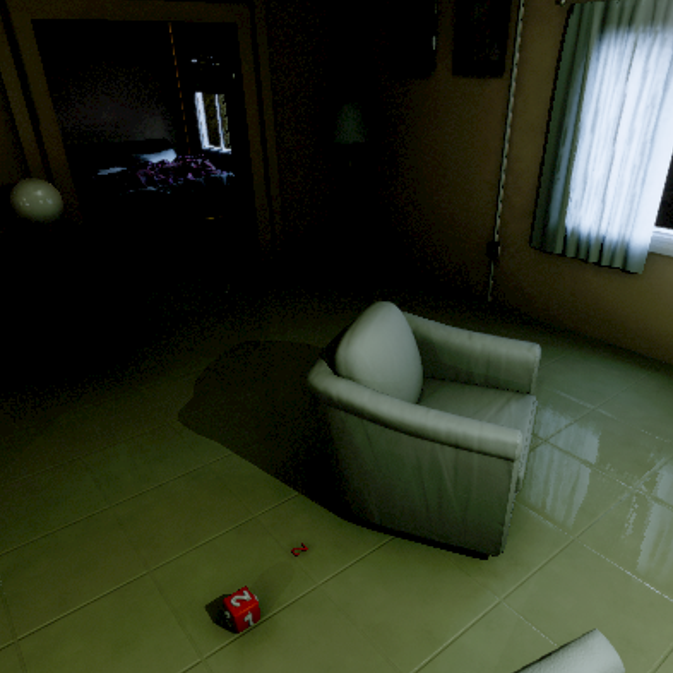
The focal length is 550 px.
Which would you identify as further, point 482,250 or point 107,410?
point 482,250

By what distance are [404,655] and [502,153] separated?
365 cm

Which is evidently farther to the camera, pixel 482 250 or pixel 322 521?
pixel 482 250

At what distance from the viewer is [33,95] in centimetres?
393

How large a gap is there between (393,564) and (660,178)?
9.29ft

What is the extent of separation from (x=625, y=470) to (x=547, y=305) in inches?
74.1

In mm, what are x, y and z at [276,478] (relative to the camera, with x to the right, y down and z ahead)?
(-299, 727, 2711)

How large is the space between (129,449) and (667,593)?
2.62 m

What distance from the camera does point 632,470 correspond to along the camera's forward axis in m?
2.67

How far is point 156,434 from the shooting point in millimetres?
3104

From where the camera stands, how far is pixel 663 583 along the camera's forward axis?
2052 mm

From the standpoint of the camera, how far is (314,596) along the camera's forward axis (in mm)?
2057

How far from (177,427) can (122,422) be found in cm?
35

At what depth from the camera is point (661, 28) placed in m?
3.21

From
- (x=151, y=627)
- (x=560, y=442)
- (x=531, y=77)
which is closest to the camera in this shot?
(x=151, y=627)

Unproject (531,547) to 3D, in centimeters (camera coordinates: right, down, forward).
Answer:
(83, 90, 224)

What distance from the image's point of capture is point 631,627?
1.88 m

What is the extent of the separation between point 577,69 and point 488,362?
2.28m

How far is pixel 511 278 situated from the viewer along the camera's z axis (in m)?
4.52

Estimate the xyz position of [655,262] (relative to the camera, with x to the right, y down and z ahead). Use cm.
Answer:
(207, -46, 358)

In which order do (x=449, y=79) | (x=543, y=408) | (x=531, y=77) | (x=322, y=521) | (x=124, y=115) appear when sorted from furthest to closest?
(x=124, y=115) → (x=449, y=79) → (x=531, y=77) → (x=543, y=408) → (x=322, y=521)

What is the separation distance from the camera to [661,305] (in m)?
3.61

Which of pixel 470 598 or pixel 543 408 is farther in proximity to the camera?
pixel 543 408
